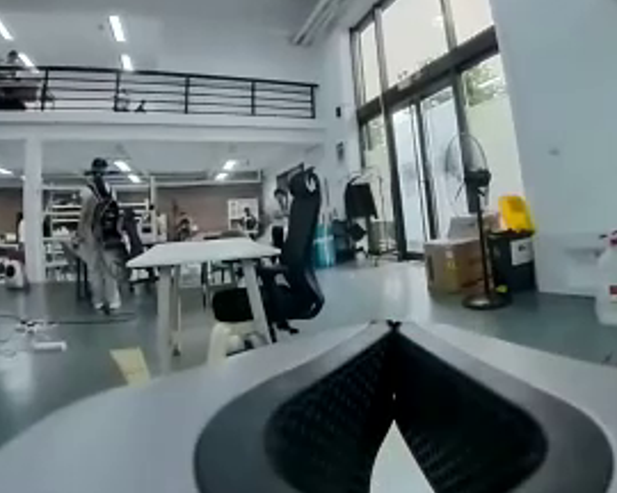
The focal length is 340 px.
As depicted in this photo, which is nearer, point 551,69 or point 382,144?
point 551,69

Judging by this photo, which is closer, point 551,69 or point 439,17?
point 551,69

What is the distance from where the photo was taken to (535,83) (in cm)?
229.6

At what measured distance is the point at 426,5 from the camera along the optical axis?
3.681 metres

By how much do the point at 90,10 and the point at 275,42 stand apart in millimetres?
3239

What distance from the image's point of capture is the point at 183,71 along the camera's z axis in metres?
5.413

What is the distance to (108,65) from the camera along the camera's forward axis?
5.082 meters

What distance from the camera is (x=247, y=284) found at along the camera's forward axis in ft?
4.827

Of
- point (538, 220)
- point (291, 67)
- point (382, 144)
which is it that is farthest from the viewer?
point (291, 67)

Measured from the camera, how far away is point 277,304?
1.788 meters

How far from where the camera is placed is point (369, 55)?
503.9cm

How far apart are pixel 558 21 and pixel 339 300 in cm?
318.1

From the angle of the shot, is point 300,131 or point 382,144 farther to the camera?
point 300,131

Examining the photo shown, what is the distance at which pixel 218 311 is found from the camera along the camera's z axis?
1.810m

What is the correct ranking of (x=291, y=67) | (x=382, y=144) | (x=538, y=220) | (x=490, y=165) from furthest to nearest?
(x=291, y=67)
(x=382, y=144)
(x=490, y=165)
(x=538, y=220)

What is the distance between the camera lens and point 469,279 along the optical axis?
2.877 meters

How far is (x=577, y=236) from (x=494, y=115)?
1.662 m

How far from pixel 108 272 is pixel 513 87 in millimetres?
4441

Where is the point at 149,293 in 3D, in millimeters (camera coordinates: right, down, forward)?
(-1909, 602, 4244)

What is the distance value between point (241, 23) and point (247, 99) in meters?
1.405

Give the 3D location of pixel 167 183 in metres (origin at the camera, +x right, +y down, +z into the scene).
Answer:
(-2.516, -1.032, 6.091)

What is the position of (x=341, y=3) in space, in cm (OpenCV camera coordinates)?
(39.0, -389.2, 468.7)

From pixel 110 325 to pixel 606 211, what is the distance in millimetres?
4129
